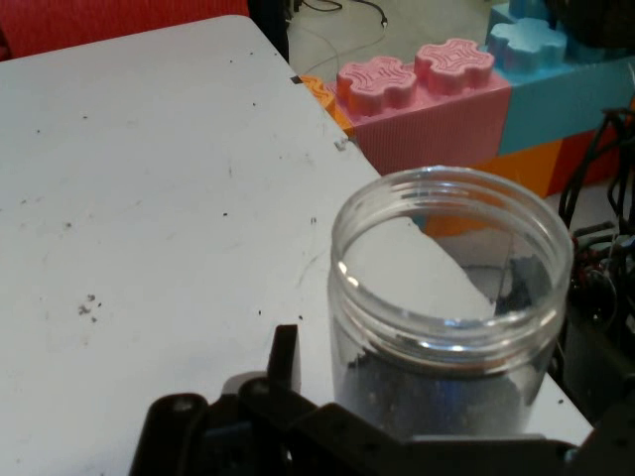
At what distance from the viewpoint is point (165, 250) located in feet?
1.40

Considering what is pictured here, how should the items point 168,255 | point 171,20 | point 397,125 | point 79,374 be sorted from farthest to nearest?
1. point 397,125
2. point 171,20
3. point 168,255
4. point 79,374

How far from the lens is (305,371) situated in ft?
1.12

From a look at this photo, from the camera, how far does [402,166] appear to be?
1077 millimetres

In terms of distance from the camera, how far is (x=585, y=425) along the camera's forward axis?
0.31 m

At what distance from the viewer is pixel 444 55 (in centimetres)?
104.5

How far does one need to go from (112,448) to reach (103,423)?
0.056 ft

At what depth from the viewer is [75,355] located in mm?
362

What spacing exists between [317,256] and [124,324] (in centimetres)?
13.2

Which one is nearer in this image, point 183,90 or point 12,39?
point 183,90

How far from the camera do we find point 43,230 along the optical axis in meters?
0.45

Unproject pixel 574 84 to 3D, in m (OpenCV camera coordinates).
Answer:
(0.466, -0.279, 1.098)

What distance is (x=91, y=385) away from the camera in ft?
1.13

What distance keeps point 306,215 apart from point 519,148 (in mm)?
829

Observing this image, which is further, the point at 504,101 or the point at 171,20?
the point at 504,101

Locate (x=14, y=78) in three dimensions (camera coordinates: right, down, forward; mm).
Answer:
(-320, -169, 639)

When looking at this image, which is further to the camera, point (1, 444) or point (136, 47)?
point (136, 47)

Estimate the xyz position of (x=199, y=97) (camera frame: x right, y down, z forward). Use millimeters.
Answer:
(-114, -137, 585)

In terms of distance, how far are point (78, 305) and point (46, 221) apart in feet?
0.33

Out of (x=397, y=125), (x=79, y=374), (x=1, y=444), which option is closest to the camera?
(x=1, y=444)

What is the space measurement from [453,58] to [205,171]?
0.68m

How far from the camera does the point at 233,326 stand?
370 millimetres

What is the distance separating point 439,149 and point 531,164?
0.796ft
